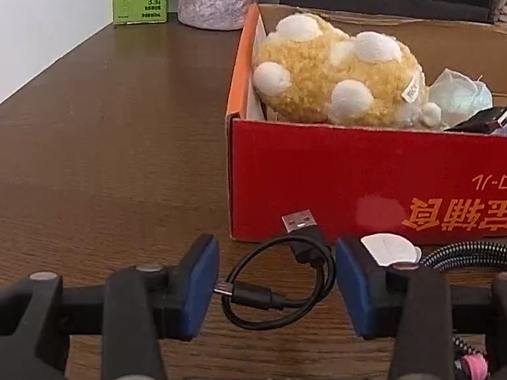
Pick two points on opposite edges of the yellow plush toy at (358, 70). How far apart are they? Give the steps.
Actual size ≈ 9.3 cm
Edge pixels: (254, 65), (424, 74)
Size in the image = √((424 - 254)² + (74 - 65)²) = 170 px
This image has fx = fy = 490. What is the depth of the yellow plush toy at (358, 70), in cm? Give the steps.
Distance = focal length · actual size / size in the image = 490 · 9.3 / 170 = 26.8 cm
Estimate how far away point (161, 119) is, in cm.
37.1
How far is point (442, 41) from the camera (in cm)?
42.2
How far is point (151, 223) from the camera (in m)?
0.256
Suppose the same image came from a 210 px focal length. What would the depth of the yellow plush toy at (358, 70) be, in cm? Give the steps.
Distance = focal length · actual size / size in the image = 210 · 9.3 / 170 = 11.5 cm
